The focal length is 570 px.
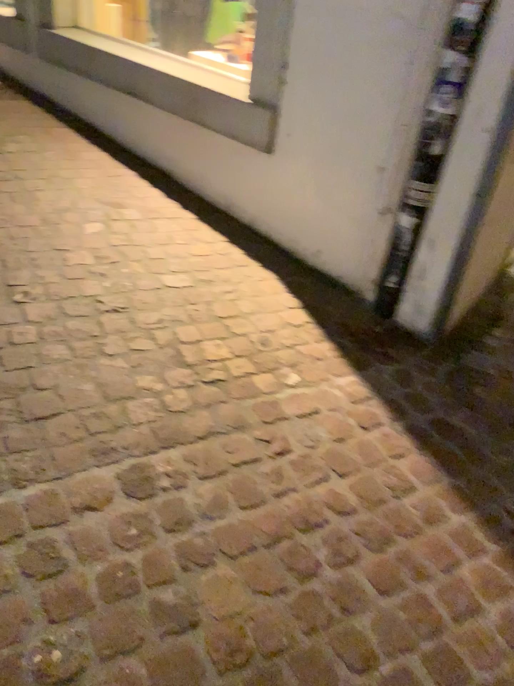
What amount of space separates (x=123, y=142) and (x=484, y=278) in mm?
2103

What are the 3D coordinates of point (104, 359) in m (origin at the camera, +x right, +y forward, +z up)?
(-0.48, 1.81, -0.07)

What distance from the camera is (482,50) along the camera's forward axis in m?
1.76

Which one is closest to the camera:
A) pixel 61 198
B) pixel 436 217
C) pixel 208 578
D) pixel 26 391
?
pixel 208 578

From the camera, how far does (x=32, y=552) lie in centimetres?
125

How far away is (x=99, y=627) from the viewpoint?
3.80 feet

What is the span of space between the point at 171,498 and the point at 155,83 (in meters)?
2.14

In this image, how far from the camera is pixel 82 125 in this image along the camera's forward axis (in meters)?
3.32

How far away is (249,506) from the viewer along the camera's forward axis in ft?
4.80

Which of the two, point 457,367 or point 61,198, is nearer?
point 457,367

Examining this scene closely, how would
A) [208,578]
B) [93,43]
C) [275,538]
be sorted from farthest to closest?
[93,43]
[275,538]
[208,578]

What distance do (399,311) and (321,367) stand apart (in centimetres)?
49

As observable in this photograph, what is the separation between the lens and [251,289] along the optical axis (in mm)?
2336

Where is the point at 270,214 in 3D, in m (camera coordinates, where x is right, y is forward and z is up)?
(0.07, 2.57, 0.55)

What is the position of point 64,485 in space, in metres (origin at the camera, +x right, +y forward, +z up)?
(-0.47, 1.40, -0.37)

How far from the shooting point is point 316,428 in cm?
175

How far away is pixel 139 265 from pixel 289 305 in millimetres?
631

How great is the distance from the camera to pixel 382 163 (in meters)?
2.11

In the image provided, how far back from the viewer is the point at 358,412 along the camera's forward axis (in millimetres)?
1847

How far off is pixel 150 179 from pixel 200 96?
21.0 inches

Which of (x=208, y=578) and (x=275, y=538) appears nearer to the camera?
(x=208, y=578)

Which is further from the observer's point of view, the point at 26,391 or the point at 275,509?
the point at 26,391

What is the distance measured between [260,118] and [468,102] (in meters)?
0.90
